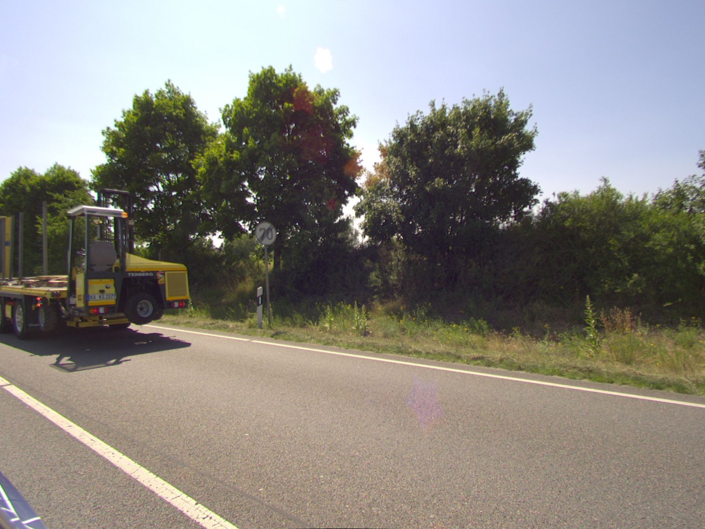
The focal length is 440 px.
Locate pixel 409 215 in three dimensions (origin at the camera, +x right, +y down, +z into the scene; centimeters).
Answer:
(170, -143, 1319)

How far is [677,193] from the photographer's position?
34.4ft

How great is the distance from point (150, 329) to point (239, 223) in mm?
10539

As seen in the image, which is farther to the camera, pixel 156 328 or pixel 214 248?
pixel 214 248

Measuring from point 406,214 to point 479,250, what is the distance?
8.90 ft

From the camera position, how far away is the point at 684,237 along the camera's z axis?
30.9 feet

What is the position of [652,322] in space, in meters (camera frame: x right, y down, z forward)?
(6.30, 1.19, 9.35)

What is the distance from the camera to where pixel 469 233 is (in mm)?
12396

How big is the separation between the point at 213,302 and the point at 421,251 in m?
7.33

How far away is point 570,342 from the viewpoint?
29.3 ft

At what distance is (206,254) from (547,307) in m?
16.6

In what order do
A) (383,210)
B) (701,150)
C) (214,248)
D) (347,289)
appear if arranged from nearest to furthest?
(701,150), (383,210), (347,289), (214,248)

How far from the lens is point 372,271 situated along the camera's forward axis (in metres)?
14.7

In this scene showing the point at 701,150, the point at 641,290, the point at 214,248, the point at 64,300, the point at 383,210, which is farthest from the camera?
the point at 214,248

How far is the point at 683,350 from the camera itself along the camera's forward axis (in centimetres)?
808

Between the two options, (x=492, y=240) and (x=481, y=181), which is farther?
(x=492, y=240)

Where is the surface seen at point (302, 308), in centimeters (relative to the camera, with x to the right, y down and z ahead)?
(-165, 141, 1444)

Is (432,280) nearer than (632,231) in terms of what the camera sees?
No

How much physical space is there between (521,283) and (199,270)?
8.02m

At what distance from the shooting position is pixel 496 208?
43.5 feet

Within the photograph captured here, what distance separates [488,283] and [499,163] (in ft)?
11.3

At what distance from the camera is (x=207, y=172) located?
58.2ft

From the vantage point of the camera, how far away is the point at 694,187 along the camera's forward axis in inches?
429
